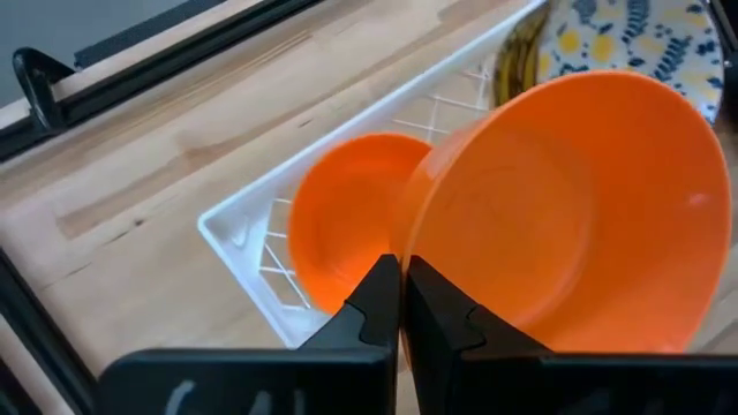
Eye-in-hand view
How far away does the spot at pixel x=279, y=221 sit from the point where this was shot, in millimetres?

270 millimetres

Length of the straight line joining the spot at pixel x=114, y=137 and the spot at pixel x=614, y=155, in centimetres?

42.5 centimetres

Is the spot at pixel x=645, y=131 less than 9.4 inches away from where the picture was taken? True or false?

True

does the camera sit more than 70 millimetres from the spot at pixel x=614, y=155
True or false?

True

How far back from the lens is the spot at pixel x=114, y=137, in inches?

14.7 inches

